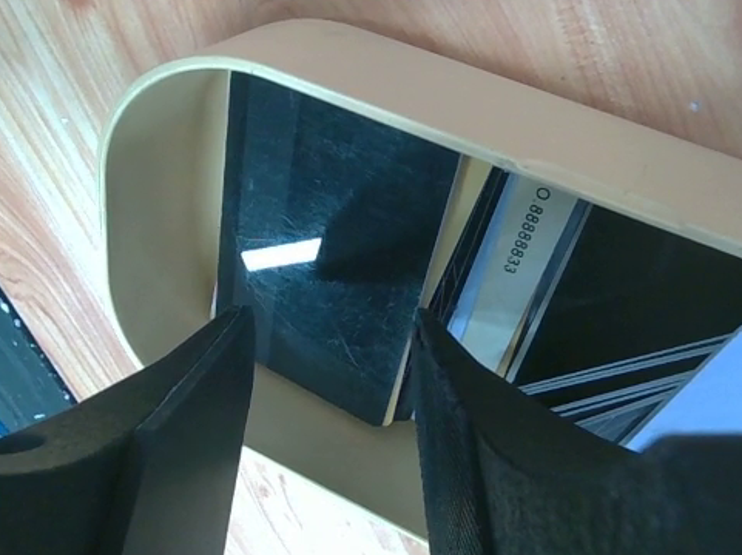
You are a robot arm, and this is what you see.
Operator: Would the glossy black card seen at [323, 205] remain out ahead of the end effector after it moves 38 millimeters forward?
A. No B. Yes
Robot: A
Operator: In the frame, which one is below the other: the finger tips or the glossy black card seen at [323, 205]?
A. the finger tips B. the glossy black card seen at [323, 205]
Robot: A
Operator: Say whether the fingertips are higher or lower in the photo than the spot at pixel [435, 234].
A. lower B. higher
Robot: A
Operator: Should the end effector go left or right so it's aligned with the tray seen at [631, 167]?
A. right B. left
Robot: A
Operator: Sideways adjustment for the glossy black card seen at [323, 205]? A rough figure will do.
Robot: 1 millimeter left
